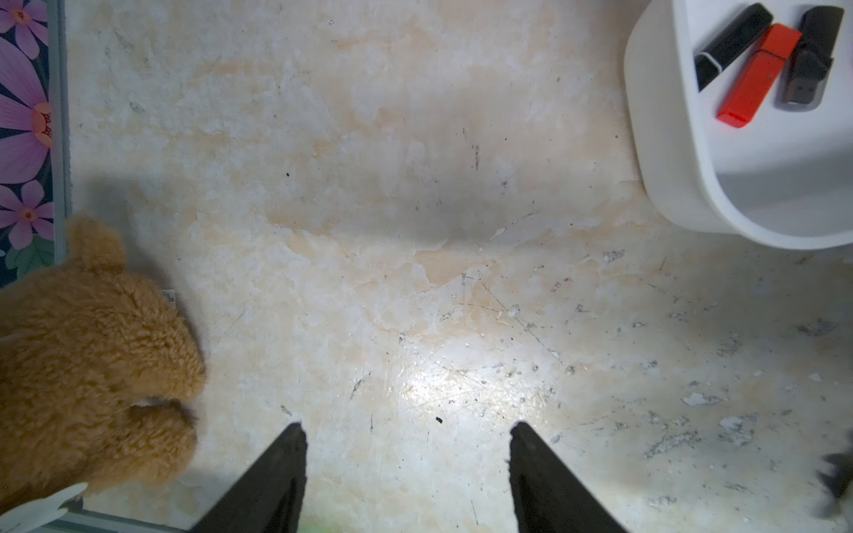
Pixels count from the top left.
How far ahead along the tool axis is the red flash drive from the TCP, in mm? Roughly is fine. I'd say 155 millimeters.
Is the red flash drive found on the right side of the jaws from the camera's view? yes
